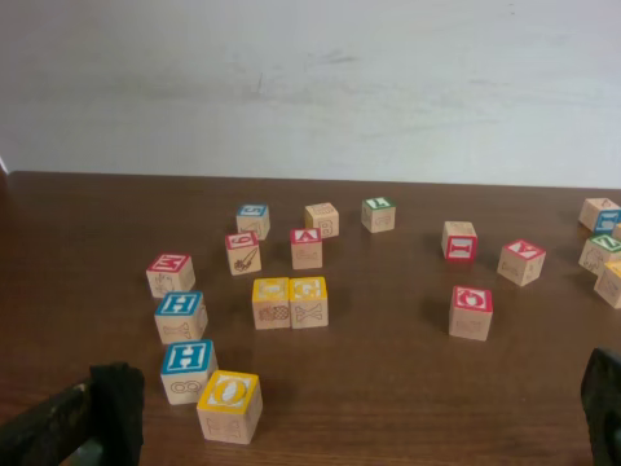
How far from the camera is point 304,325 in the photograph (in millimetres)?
360

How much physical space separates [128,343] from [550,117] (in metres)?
0.568

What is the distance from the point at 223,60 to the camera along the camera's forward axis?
0.568 meters

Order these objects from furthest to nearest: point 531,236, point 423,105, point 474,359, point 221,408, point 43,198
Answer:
point 43,198, point 423,105, point 531,236, point 474,359, point 221,408

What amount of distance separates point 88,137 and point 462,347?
603 mm

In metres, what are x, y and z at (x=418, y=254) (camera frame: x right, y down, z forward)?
(0.119, 0.023, 0.452)

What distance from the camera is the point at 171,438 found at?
278 millimetres

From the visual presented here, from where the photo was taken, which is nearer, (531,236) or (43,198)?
(531,236)

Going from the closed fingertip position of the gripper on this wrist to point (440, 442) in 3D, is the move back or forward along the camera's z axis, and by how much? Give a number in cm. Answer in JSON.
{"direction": "forward", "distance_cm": 16.6}

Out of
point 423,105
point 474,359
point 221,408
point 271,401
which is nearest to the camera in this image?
point 221,408

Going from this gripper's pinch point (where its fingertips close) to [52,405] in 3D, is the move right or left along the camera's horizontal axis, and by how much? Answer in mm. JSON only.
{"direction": "left", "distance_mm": 52}

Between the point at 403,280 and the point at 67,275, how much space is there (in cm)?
33.9

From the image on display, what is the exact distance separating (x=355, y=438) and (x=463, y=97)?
0.456 meters

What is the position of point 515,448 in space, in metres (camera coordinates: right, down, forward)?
(0.130, 0.137, 0.253)

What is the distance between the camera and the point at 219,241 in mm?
490

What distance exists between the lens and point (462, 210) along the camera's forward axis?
53.5 centimetres

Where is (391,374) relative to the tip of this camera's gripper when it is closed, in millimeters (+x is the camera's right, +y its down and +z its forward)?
(53, 73, 216)

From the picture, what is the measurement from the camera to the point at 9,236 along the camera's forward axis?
520 millimetres

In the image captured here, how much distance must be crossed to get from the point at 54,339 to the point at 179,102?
36.4 centimetres

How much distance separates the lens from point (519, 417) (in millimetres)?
271

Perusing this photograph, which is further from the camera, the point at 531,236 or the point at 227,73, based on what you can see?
the point at 227,73

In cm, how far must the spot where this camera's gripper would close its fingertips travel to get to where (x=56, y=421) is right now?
5.5

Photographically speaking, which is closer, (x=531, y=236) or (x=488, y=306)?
(x=488, y=306)

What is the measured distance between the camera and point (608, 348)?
1.042 ft

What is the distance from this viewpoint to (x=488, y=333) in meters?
0.342

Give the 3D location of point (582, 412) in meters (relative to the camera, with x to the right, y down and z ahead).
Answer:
(0.187, 0.124, 0.270)

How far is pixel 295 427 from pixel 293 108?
0.431 meters
